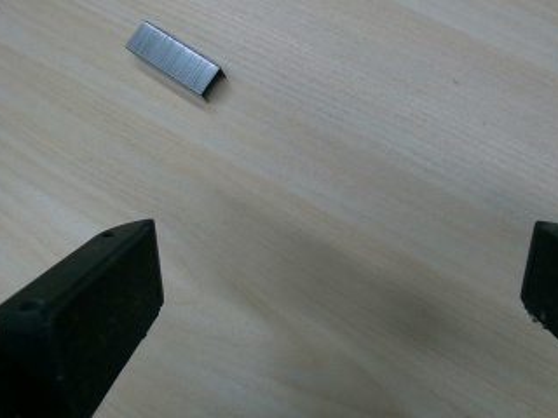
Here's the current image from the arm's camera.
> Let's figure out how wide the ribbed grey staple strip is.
Approximately 13mm.
